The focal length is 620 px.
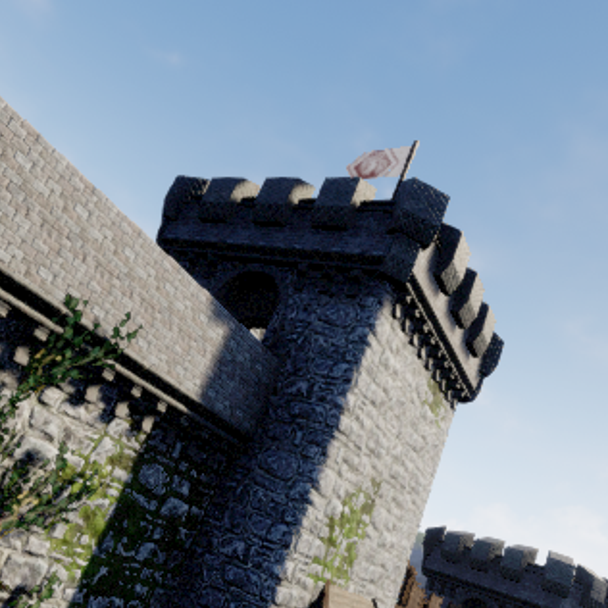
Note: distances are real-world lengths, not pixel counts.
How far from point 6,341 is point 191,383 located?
16.5 feet

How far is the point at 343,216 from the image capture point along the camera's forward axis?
20162 mm

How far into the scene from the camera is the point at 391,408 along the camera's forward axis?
20.5 m

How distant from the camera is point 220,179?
23.6 meters

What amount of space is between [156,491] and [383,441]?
26.0 ft

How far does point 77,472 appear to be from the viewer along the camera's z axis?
13637 millimetres

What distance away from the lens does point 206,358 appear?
1617cm

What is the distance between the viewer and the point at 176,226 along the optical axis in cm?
2425

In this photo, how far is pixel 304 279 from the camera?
20488mm

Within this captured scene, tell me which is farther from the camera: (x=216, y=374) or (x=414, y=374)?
(x=414, y=374)

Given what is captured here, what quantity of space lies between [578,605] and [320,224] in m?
28.5

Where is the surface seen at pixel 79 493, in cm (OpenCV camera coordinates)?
(-514, 437, 1374)

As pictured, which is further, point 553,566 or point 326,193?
point 553,566

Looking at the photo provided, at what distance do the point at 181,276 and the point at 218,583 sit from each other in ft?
27.9

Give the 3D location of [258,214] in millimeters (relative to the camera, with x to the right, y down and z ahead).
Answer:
(-1612, -3100, 21967)

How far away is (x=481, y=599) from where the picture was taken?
123ft

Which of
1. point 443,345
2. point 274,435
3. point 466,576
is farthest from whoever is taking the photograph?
point 466,576

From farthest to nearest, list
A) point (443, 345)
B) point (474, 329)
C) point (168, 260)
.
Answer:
point (474, 329) > point (443, 345) > point (168, 260)

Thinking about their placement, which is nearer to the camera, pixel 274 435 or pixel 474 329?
pixel 274 435

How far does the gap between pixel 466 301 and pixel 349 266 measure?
5533 millimetres

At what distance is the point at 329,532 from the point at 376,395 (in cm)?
440

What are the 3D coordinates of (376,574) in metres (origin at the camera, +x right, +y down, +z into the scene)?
(2.54, 9.59, 21.24)

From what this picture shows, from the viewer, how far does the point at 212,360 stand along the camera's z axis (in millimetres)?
16367
